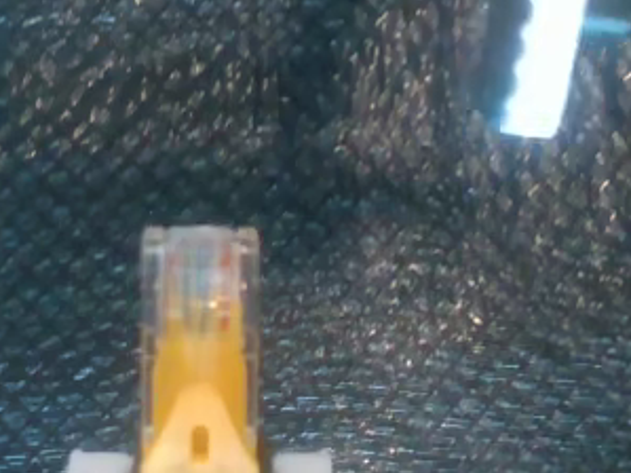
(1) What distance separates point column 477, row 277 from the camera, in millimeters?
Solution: roughly 461 mm
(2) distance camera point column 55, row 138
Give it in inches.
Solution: roughly 17.9 in
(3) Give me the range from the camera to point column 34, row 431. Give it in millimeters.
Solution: roughly 443 mm
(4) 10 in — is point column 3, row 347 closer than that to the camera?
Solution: no
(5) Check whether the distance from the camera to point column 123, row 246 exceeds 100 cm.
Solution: no
